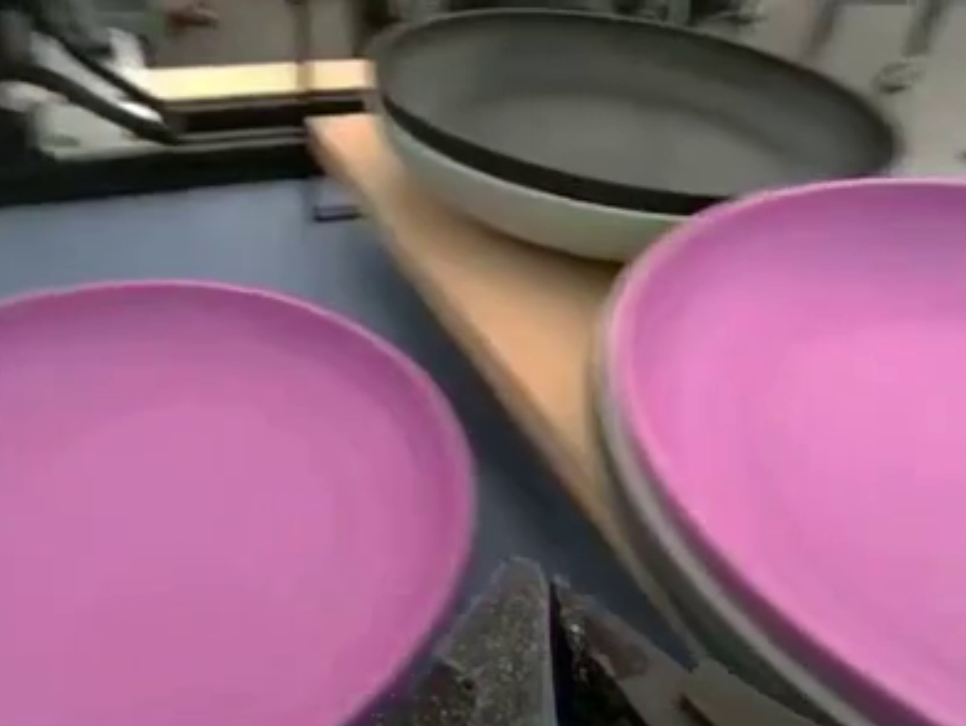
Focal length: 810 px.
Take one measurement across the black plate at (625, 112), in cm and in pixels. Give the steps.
Real span: about 18.4 cm
Opposite edges: (374, 71), (894, 158)
Span in pixels = sqrt((894 - 374)^2 + (158 - 71)^2) = 527 px
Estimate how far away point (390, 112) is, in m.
0.257
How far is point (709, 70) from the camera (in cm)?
34.5
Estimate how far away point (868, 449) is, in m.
0.180
